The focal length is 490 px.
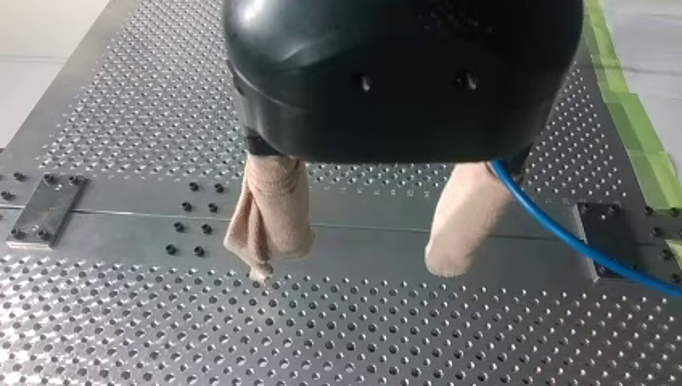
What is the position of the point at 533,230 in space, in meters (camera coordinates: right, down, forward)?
(0.208, 0.025, 0.547)

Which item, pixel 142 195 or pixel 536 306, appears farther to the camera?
pixel 142 195

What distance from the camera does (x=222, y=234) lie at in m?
0.539

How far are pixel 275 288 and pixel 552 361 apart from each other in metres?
0.273

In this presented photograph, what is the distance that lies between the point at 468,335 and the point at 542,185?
0.225m

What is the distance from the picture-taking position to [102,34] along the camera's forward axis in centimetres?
78.2

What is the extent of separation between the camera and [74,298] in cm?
49.0

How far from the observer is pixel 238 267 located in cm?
51.2

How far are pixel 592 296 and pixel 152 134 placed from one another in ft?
1.818

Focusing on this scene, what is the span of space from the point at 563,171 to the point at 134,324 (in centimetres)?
51.4

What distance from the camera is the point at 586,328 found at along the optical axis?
0.474 m

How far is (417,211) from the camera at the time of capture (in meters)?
0.563

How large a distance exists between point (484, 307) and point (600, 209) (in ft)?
0.637

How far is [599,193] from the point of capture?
0.581 m

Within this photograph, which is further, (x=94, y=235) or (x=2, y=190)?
(x=2, y=190)

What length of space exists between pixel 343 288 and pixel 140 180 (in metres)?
0.284

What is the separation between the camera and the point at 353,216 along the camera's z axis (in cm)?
55.7

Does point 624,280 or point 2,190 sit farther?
point 2,190

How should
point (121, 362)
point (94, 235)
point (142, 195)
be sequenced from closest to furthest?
1. point (121, 362)
2. point (94, 235)
3. point (142, 195)

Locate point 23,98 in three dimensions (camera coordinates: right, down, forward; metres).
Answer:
(-1.080, -0.365, 1.635)

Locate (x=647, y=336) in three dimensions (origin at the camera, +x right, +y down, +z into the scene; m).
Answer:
(0.288, 0.123, 0.469)

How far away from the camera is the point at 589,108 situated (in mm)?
679

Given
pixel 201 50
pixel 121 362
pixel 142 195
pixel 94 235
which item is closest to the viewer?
pixel 121 362
